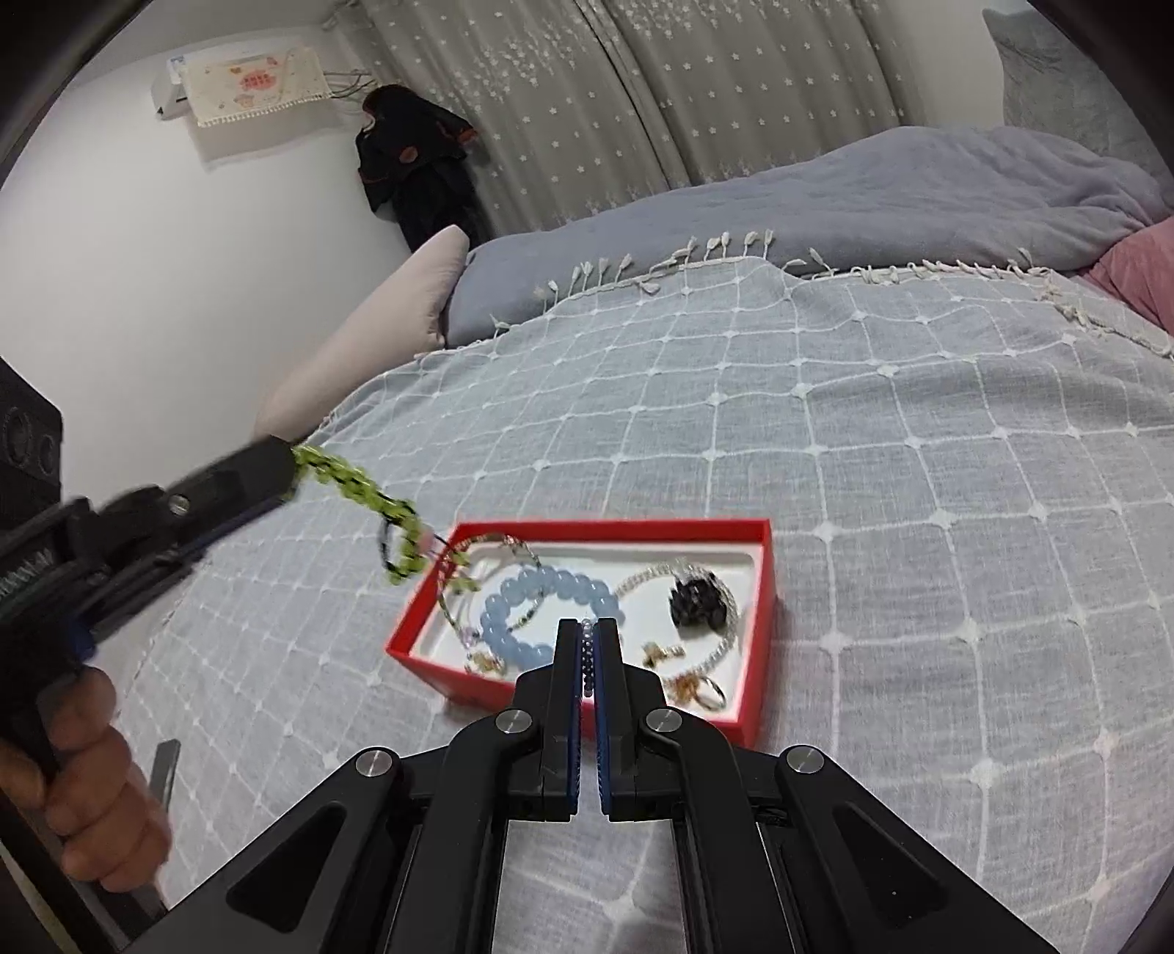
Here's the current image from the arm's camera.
Q: Do you know how wide the black charm is? Report lengths in cm.
A: 2.2 cm.
Q: Which one is closer to the lens, the beige pillow or the red box, in this image?
A: The red box.
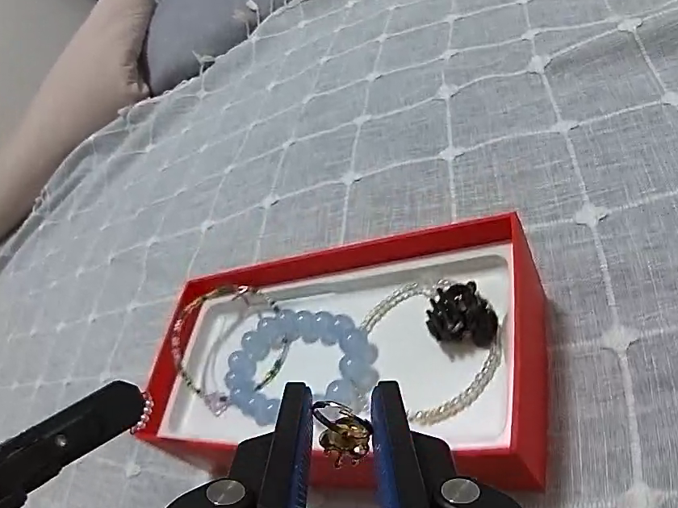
Q: Do you know how wide the dark charm at [460, 315] is? Report lengths in cm.
A: 2.5 cm.
Q: Which one is closer to the lens, the beige pillow or the red box, in this image?
A: The red box.
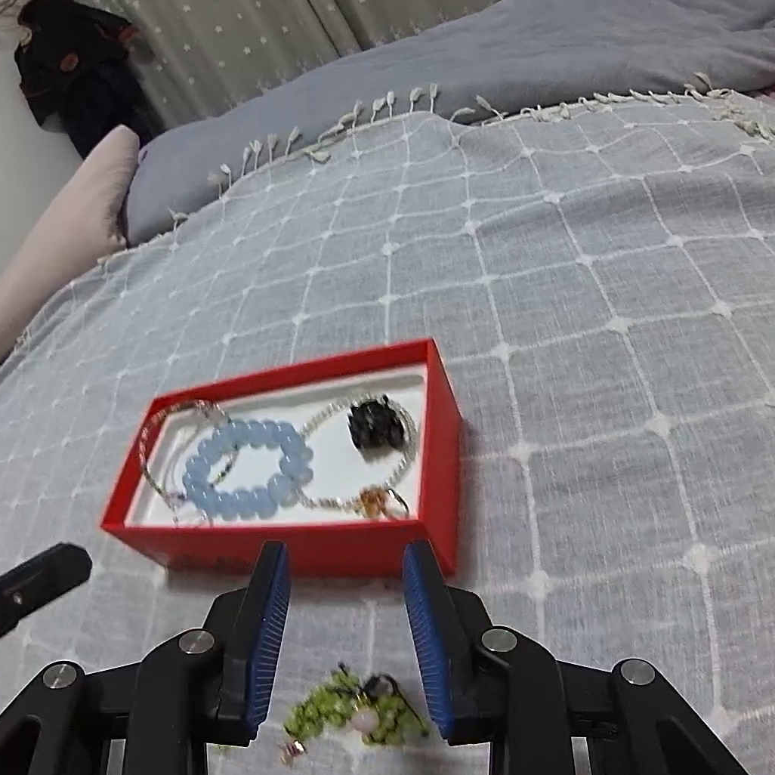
Q: Which one is closer to the lens, the beige pillow or the dark charm at [373, 419], in this image?
A: The dark charm.
